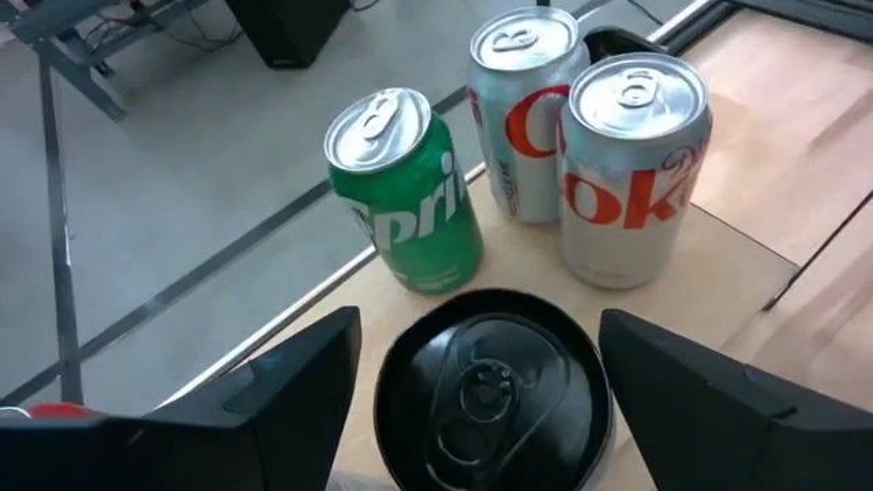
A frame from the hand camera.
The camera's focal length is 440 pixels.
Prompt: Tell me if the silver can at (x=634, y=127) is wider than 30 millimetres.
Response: yes

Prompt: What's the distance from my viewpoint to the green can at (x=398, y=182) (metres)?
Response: 0.204 metres

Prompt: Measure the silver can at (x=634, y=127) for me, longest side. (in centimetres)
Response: 12.7 centimetres

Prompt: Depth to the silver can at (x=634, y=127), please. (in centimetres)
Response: 17.6 centimetres

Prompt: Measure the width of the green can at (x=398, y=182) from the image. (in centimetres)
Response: 5.9 centimetres

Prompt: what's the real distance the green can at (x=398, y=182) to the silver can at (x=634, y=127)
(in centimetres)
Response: 10.2 centimetres

